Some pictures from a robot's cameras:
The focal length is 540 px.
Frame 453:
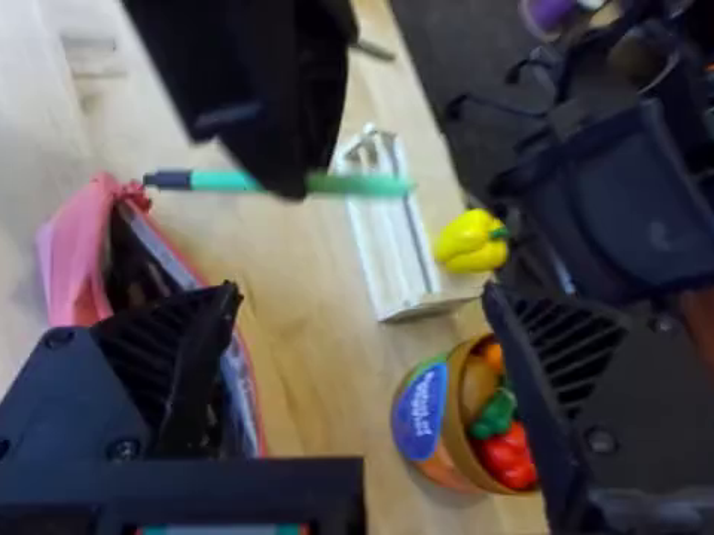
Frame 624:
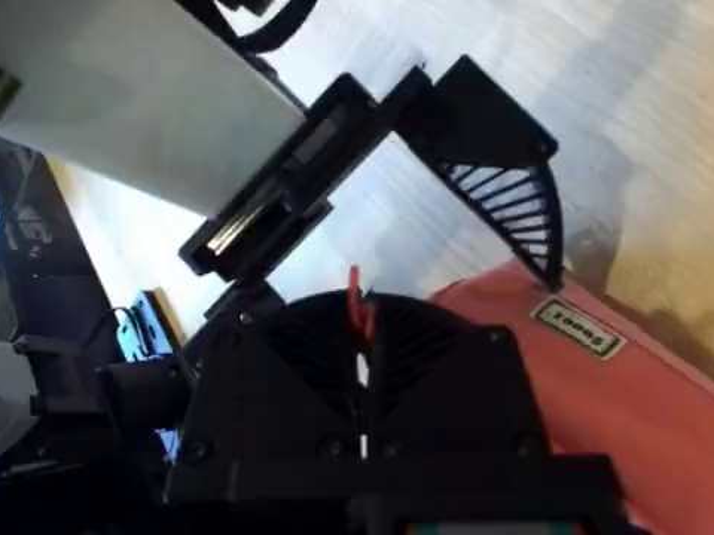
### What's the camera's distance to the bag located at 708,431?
201 millimeters

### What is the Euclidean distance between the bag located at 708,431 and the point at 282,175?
186 millimeters

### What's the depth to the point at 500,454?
107 millimeters

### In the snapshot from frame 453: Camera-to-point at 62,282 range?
344 millimeters

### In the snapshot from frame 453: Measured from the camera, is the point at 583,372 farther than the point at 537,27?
No

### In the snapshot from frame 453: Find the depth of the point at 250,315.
464 millimeters

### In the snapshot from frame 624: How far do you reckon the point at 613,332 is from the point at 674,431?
46 millimeters

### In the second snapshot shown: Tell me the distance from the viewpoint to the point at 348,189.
383 millimeters

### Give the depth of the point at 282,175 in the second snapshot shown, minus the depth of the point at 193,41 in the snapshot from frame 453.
57 millimeters

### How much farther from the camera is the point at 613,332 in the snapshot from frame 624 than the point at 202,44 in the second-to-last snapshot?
78 millimeters

